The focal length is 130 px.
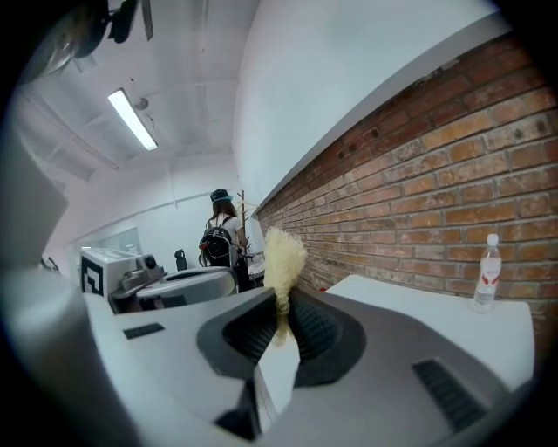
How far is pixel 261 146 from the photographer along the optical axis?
41.77 inches

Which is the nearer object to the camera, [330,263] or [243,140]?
[330,263]

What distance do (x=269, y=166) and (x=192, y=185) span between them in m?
2.35

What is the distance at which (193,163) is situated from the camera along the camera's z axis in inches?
97.04

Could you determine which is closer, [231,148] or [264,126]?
[264,126]

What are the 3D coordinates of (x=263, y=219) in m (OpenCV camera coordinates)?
(-0.352, -0.060, 2.282)

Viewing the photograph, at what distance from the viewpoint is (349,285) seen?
23.20 inches

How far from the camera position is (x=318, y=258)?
3.239ft

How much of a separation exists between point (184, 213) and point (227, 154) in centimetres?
162.7

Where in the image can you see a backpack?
(218,239)

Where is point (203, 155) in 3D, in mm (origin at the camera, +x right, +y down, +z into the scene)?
(-1835, -1536, 2545)

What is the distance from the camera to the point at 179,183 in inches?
92.02

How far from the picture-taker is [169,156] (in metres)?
2.24

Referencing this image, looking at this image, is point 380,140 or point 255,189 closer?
point 380,140

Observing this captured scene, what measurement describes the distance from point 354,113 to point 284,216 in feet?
3.72

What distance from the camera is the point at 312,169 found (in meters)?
0.79

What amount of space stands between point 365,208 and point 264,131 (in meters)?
0.94

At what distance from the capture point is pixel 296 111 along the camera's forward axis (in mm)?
539
